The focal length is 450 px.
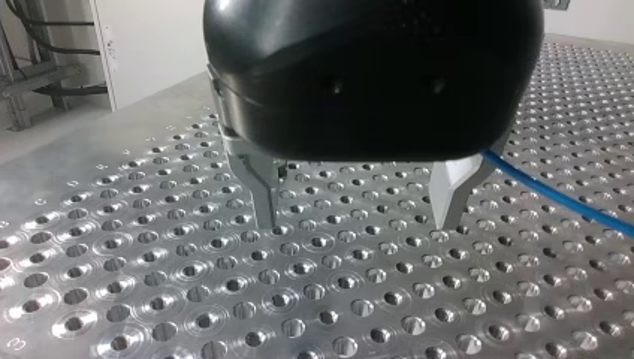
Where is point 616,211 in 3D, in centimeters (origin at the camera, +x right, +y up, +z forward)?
(15.9, -1.2, 24.5)

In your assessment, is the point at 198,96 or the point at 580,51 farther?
the point at 580,51

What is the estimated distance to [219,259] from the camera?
0.635 ft

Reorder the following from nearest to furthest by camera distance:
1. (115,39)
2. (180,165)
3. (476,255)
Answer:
(476,255) → (180,165) → (115,39)

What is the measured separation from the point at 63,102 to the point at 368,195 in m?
2.055

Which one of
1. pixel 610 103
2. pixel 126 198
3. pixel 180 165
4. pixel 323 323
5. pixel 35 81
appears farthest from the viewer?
pixel 35 81

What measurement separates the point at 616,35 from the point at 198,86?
0.976 m

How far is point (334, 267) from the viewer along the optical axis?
19.4 cm

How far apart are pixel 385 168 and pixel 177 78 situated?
1.415m

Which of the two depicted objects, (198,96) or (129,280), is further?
(198,96)

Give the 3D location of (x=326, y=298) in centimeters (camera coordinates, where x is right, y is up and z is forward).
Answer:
(0.2, -4.3, 17.8)

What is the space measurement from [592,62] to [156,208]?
50.5 cm

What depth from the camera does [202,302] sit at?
0.172m

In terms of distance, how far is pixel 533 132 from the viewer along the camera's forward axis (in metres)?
0.329

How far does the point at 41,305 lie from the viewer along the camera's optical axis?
0.167 meters

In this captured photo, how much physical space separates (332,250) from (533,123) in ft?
0.732

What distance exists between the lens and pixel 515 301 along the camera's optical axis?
0.601ft

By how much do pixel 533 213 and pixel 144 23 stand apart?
4.953ft

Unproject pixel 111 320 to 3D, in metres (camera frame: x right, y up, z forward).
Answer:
(-0.075, -0.047, 0.163)

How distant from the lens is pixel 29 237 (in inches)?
7.82

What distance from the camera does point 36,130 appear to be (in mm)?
1785

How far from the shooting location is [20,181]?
23.5cm

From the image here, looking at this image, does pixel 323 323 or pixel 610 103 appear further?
pixel 610 103
